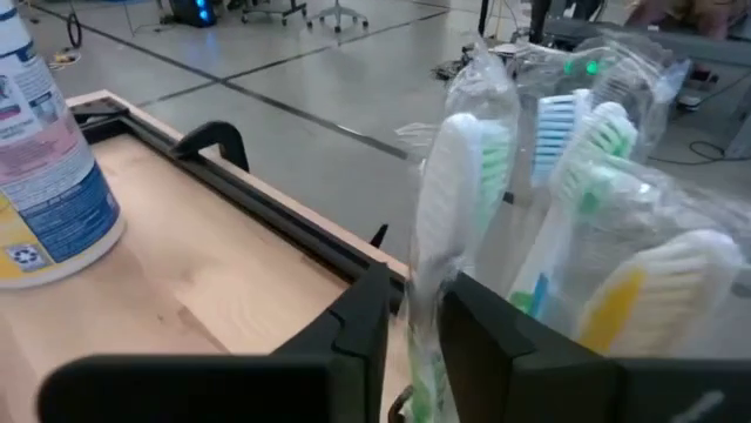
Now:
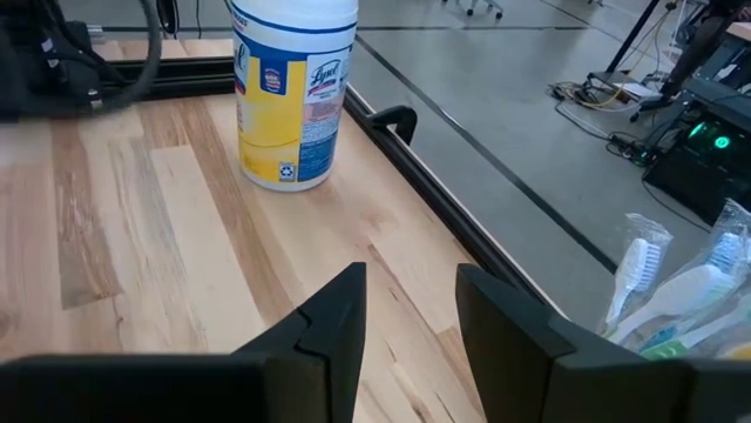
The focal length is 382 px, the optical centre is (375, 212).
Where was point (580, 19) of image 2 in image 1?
[439, 5]
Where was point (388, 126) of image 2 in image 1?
[202, 151]
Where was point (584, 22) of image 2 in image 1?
[444, 7]
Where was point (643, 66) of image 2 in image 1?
[504, 27]
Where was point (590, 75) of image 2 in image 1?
[464, 49]
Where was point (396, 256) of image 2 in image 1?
[220, 311]
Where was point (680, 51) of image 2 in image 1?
[528, 6]
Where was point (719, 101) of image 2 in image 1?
[576, 34]
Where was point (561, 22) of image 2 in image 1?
[423, 13]
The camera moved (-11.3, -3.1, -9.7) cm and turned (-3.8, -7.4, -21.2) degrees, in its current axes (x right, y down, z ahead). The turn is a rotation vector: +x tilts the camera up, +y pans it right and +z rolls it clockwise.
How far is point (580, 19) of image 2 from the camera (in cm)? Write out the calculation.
Same point in image 1: (439, 5)
Lens distortion: small
With the camera's turn undone = (439, 5) rotated by (3.8, 7.4, 21.2) degrees = (576, 12)
Disparity in y = 12 - 19 = -7 px, too small to triangulate
Depth ~ 461.5 cm
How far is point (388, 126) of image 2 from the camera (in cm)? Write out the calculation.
Same point in image 1: (202, 151)
Lens distortion: small
With the camera's turn undone = (202, 151) rotated by (3.8, 7.4, 21.2) degrees = (292, 80)
Disparity in x = 292 - 388 = -96 px
Pixels from centre = 292 - 375 = -83 px
Depth = (focal length * move right - pixels from centre * move ahead) / disparity = (382 * (-11.3) - (-83) * (-9.7)) / (-96) = (-4316.6 - 805.1) / (-96) = -5121.7 / (-96) = 53.4 cm
